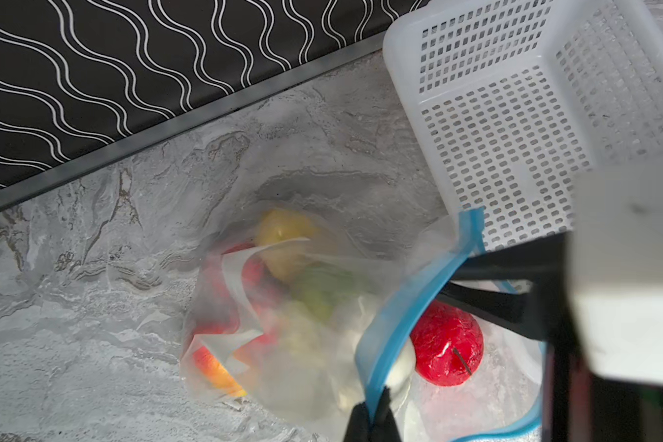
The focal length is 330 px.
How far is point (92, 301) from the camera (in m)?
0.374
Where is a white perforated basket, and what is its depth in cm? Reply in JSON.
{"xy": [543, 84], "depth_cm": 42.6}
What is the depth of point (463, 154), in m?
0.407
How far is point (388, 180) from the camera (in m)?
0.405
